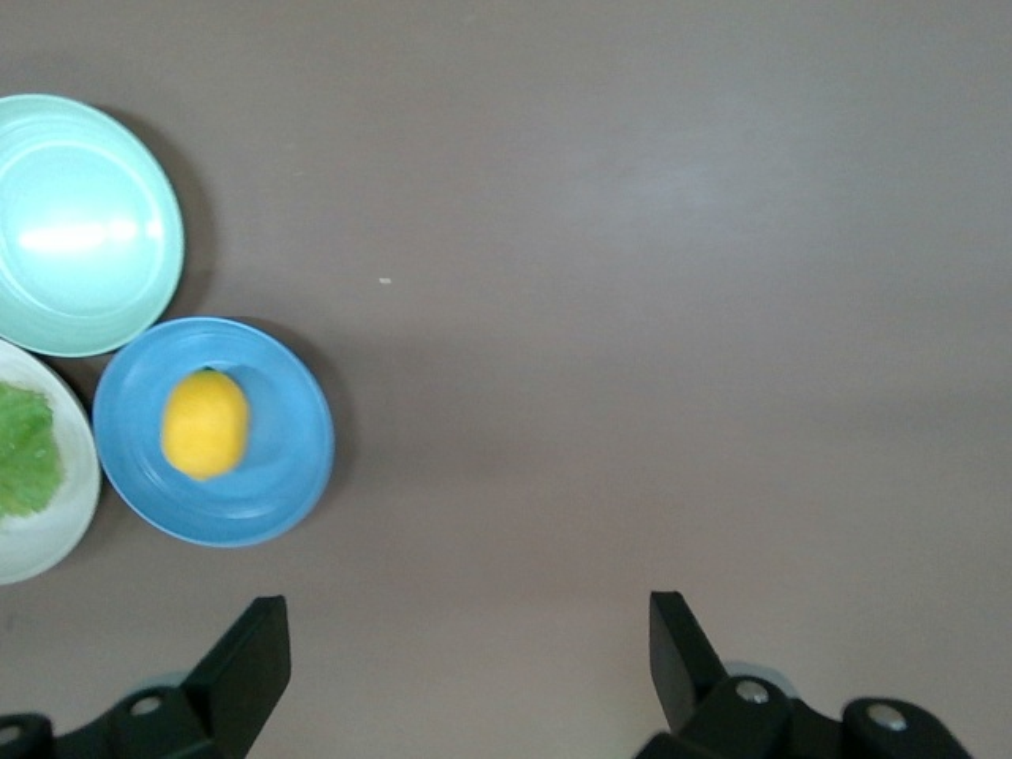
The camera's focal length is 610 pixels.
Measure longest side of the lemon.
Answer:
about 3.4 inches
How far does the blue plate lie from the point of view of this shot?
Answer:
about 20.5 inches
how far away is the lemon from the camera in this shot
Answer:
about 18.3 inches
